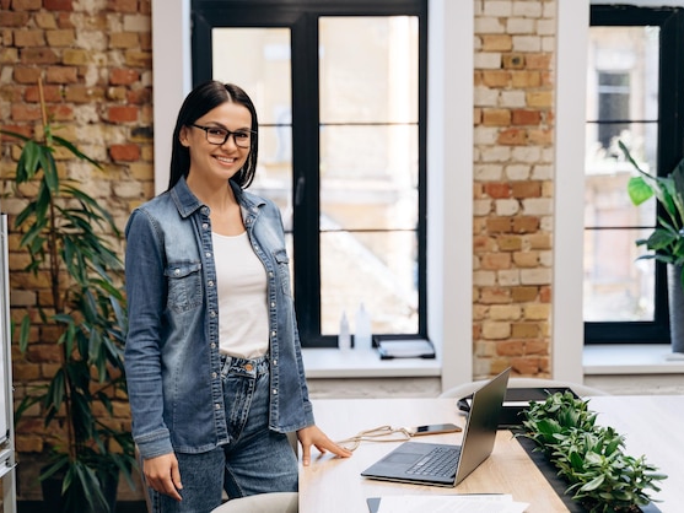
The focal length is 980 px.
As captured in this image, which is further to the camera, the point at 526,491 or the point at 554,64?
the point at 554,64

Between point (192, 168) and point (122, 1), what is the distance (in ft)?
6.22

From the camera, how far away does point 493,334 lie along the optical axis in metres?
4.26

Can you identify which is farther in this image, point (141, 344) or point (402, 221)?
point (402, 221)

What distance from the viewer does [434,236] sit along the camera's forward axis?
14.3 ft

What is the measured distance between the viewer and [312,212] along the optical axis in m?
4.53

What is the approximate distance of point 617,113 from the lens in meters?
4.57

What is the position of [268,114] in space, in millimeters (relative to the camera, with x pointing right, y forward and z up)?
(-338, 4503, 650)

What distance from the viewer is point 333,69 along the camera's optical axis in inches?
178

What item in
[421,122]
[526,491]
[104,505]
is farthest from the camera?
[421,122]

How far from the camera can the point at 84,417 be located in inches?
150

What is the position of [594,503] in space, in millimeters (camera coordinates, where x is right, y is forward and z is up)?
(519, 2028, -508)

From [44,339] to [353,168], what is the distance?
1.57m

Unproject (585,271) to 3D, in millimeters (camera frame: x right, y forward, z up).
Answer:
(1139, 4624, -72)

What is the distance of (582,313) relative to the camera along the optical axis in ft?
13.9

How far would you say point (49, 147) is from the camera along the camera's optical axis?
3727mm

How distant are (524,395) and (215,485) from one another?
3.13 feet

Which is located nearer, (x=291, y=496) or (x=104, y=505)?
(x=291, y=496)

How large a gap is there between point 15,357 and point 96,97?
1.16 m

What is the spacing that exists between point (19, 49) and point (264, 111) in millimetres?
1095

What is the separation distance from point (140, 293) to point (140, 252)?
0.10 meters

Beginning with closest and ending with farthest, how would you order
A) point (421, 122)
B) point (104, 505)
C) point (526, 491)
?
point (526, 491) → point (104, 505) → point (421, 122)

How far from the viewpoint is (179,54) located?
4.04 meters
